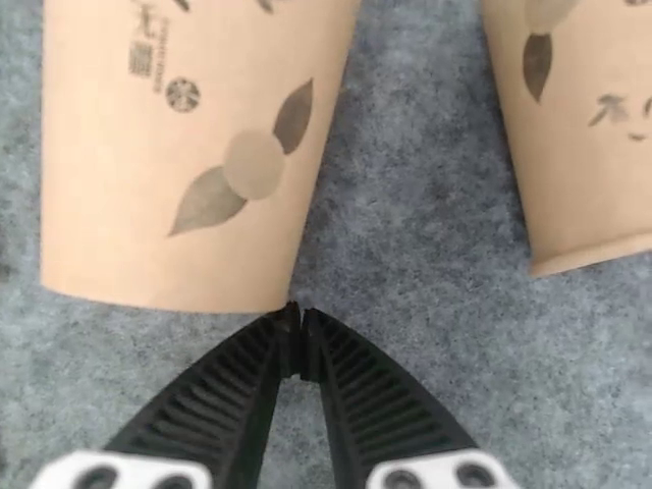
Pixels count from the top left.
lens-to-surface at (637, 321) distance	14.3 cm
outer cup (x, y)	(581, 122)
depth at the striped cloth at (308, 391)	not in the image
